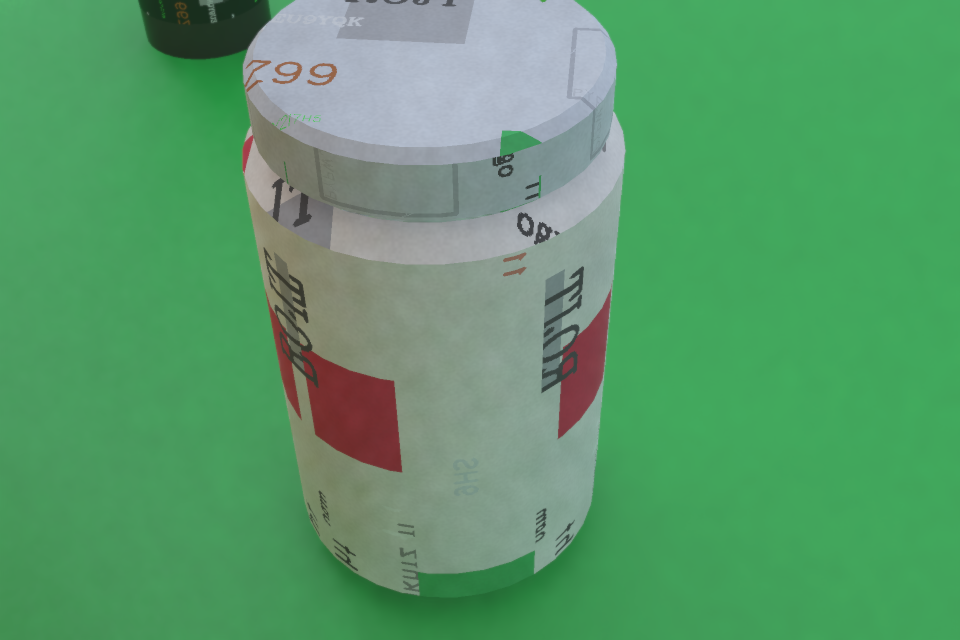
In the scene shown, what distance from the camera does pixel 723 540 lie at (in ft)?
0.90

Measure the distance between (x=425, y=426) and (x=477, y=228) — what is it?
4.6cm

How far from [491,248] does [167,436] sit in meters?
0.14

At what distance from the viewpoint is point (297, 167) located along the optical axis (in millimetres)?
189

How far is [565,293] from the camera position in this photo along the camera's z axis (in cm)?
20.6

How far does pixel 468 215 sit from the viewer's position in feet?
0.61

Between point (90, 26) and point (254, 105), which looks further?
point (90, 26)

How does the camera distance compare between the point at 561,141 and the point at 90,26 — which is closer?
the point at 561,141

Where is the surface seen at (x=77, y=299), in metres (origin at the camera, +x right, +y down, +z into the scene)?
(-0.120, -0.006, 0.339)

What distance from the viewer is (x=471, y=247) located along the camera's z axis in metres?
0.19

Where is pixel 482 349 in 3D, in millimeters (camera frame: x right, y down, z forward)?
(0, 5, 204)

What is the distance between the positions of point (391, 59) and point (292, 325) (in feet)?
0.17

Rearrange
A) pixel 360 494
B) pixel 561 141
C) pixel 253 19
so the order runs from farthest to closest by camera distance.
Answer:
pixel 253 19 → pixel 360 494 → pixel 561 141

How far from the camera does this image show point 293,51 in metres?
0.20

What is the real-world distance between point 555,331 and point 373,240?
41mm

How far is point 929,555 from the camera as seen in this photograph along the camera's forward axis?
0.27m

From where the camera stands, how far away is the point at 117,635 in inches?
10.13

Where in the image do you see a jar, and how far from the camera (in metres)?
(438, 274), 0.190 metres
